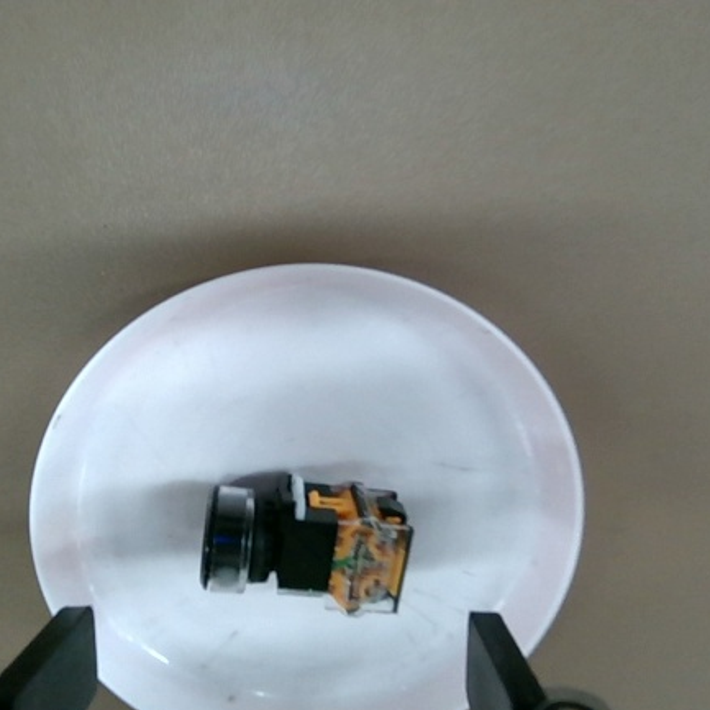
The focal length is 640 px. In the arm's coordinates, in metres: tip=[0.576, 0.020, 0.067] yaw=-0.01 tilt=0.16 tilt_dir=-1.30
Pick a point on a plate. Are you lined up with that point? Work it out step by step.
Plate: pixel (327, 373)
Spot straight below the gripper: (287, 554)
Error right in the picture ≈ 0.014 m
Error up in the picture ≈ 0.052 m
Picture right, in the arm's axes = (cos(yaw), sin(yaw)) = (cos(-0.01), sin(-0.01)) = (1.000, -0.010)
Picture up, in the arm's axes = (-sin(yaw), cos(yaw)) = (0.010, 1.000)
Move = error right × picture right + error up × picture up = 0.014 × (1.000, -0.010) + 0.052 × (0.010, 1.000) = (0.015, 0.052) m
Target = tip + move = (0.576, 0.020) + (0.015, 0.052) = (0.591, 0.072) m
Distance to move = √(0.015² + 0.052²) = 0.054 m
Lined up (within 0.02 m)? 0.054 ≥ 0.02, so no
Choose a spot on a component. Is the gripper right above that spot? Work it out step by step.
Component: pixel (336, 540)
Spot straight below the gripper: (287, 554)
Error right in the picture ≈ 0.016 m
Error up in the picture ≈ 0.003 m
Picture right, in the arm's axes = (cos(yaw), sin(yaw)) = (cos(-0.01), sin(-0.01)) = (1.000, -0.010)
Picture up, in the arm's axes = (-sin(yaw), cos(yaw)) = (0.010, 1.000)
Move = error right × picture right + error up × picture up = 0.016 × (1.000, -0.010) + 0.003 × (0.010, 1.000) = (0.016, 0.003) m
Target = tip + move = (0.576, 0.020) + (0.016, 0.003) = (0.592, 0.023) m
Distance to move = √(0.016² + 0.003²) = 0.016 m
Lined up (within 0.02 m)? 0.016 < 0.02, so yes
